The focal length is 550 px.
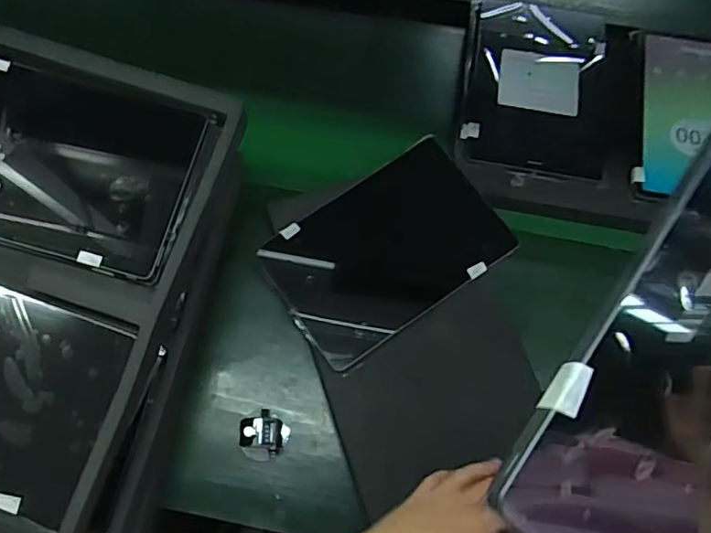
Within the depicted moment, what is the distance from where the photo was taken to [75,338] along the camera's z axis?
1.475ft

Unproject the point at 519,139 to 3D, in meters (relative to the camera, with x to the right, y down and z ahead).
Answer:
(0.206, -0.160, 0.743)

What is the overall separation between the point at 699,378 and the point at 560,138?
0.329 metres

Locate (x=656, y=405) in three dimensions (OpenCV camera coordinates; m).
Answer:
(0.365, 0.172, 0.704)

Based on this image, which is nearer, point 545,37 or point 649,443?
point 649,443

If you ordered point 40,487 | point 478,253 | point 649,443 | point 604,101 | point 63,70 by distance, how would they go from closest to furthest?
point 40,487
point 63,70
point 478,253
point 649,443
point 604,101

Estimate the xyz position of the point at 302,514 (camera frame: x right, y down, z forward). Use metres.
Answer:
(-0.057, 0.265, 0.569)

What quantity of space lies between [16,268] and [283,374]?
29.2cm

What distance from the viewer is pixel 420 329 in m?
0.607

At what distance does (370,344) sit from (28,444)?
33.6 cm

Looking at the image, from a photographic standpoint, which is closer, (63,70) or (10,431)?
(10,431)

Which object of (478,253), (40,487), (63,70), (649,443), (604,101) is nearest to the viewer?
(40,487)

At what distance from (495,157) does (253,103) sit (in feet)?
1.109

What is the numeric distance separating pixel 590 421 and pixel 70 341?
2.258ft

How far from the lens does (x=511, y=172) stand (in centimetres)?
72.7

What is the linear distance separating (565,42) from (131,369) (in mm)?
722

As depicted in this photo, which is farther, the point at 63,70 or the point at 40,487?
the point at 63,70

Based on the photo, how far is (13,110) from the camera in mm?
648

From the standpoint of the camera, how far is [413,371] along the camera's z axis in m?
0.608

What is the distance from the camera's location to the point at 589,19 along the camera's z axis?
85.3 cm

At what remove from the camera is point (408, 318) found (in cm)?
60.7

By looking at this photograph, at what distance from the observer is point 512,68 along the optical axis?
0.785m

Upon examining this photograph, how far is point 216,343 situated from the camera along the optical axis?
0.625m
